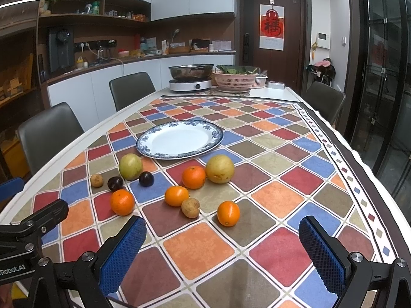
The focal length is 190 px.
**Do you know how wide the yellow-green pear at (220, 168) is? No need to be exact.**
5 cm

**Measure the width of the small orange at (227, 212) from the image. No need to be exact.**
3 cm

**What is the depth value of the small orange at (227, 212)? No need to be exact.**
23 cm

